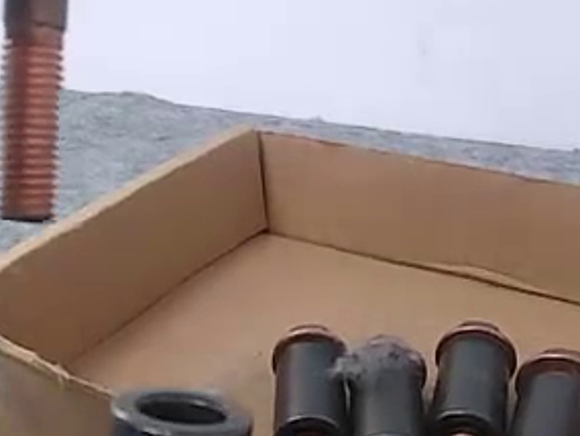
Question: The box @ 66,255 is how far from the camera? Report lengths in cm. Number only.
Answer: 23.8

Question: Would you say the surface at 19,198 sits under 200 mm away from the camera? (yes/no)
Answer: Yes

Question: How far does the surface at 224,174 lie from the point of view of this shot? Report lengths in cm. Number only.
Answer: 30.1

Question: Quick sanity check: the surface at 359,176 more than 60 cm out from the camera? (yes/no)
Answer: No

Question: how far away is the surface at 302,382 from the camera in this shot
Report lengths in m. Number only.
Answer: 0.221

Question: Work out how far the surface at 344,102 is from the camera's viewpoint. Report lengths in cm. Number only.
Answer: 44.7

